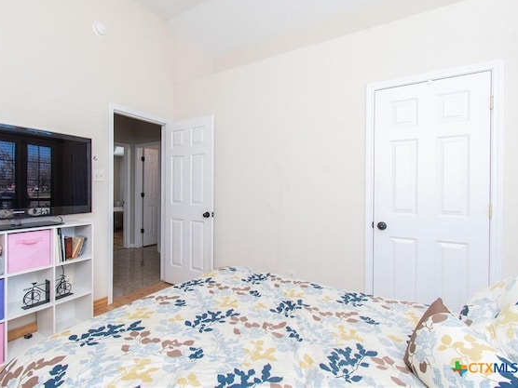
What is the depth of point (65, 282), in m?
2.352
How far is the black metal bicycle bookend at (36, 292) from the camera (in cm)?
218.4
